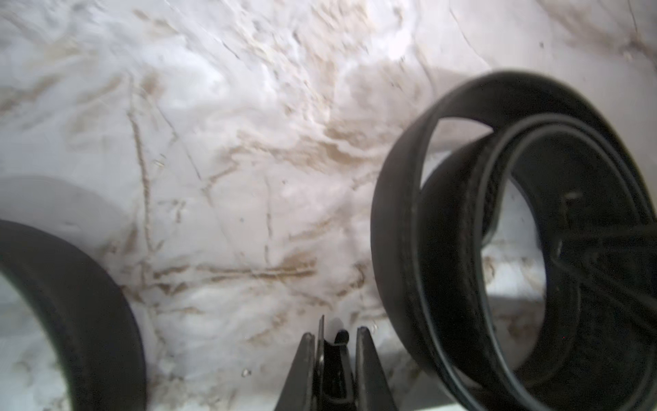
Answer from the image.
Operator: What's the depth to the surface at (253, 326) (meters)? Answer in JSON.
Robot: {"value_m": 0.108}
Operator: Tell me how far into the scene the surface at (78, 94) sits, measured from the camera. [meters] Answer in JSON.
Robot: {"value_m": 0.114}
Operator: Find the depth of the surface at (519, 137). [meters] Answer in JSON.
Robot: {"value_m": 0.087}
